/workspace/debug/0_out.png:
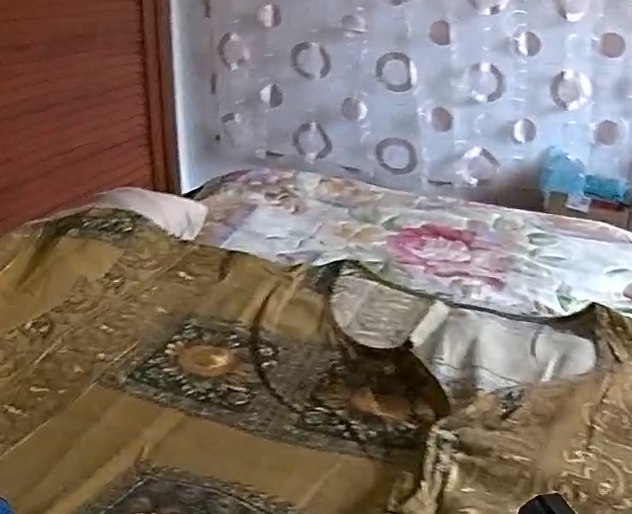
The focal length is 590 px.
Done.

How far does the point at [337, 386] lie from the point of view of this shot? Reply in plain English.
Depth: 0.304 m.
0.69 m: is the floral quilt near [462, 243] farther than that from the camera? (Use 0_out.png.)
Yes.
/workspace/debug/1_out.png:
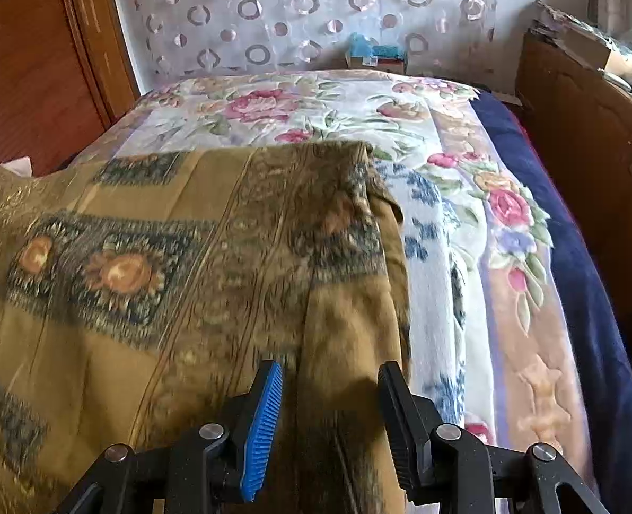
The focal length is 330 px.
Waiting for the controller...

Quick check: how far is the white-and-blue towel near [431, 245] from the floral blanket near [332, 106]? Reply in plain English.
About 0.929 m.
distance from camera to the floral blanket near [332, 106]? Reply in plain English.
I'd say 1.007 m.
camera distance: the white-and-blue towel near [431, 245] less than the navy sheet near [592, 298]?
Yes.
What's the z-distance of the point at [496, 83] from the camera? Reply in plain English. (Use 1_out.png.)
1.570 m from the camera.
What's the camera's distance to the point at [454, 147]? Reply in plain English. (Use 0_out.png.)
Its depth is about 2.045 m.
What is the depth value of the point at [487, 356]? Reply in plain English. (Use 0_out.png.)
The point at [487, 356] sits about 0.336 m away.
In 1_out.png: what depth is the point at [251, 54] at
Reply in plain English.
About 1.656 m from the camera.
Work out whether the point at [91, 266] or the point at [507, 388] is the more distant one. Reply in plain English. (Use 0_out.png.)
It's the point at [91, 266].
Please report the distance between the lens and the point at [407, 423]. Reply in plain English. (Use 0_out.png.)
Approximately 0.272 m.
